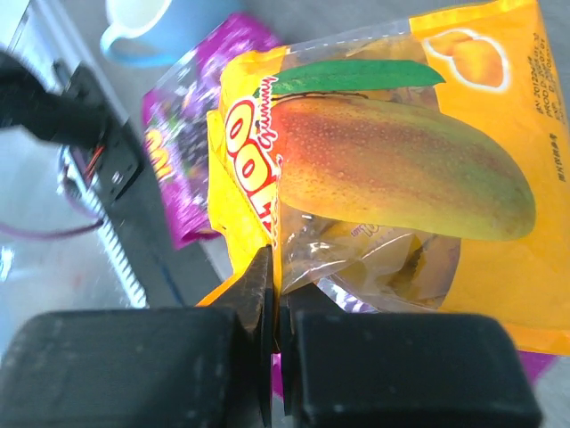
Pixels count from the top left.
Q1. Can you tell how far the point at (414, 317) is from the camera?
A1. 0.034 m.

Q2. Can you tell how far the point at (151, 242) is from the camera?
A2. 0.394 m.

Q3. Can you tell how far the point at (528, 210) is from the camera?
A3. 0.106 m.

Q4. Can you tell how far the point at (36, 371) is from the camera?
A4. 0.031 m.

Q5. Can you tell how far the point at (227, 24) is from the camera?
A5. 0.266 m.

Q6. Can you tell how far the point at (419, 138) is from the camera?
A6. 0.107 m.

